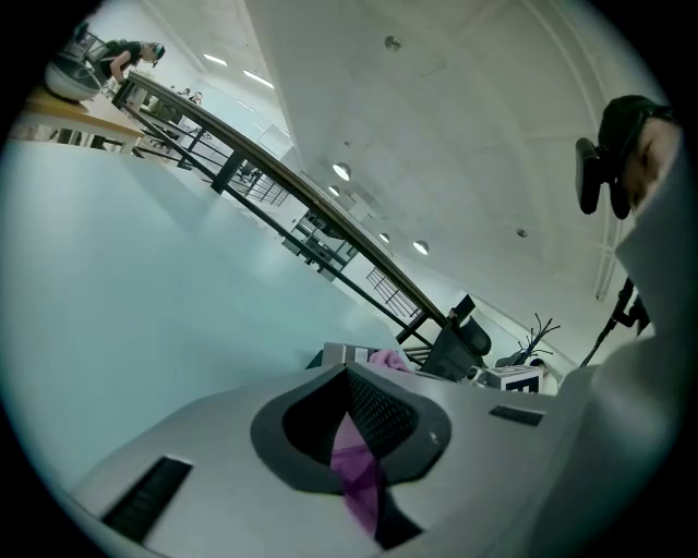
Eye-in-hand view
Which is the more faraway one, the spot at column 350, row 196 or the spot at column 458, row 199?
the spot at column 350, row 196

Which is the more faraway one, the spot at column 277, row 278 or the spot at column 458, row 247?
the spot at column 458, row 247

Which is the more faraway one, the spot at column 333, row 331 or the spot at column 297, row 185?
the spot at column 297, row 185

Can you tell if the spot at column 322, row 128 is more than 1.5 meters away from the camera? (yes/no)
yes

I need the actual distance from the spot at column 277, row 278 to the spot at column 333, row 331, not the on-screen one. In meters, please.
0.20 meters

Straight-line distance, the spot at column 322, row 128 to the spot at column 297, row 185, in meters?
4.26 meters

